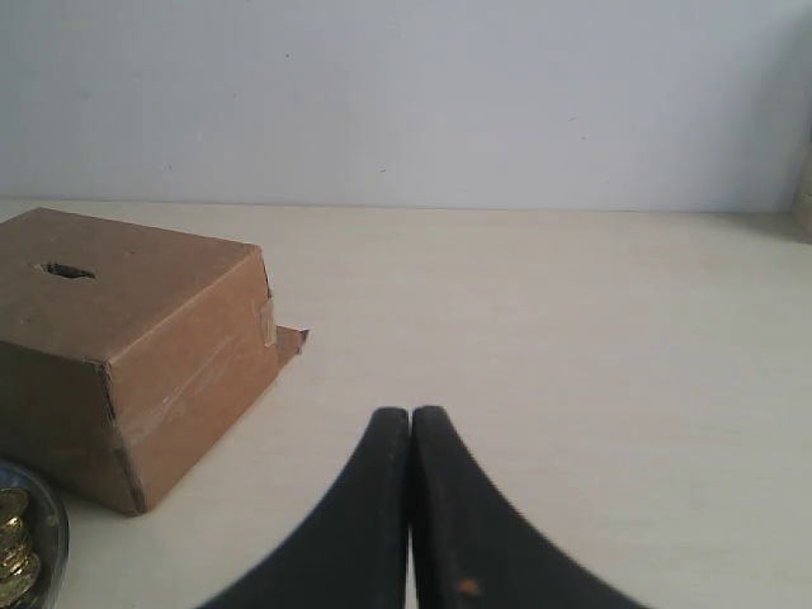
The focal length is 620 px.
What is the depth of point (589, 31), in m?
0.591
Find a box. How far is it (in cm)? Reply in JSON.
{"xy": [142, 339], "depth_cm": 31.2}
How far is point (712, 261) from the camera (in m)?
0.584
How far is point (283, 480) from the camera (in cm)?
36.5
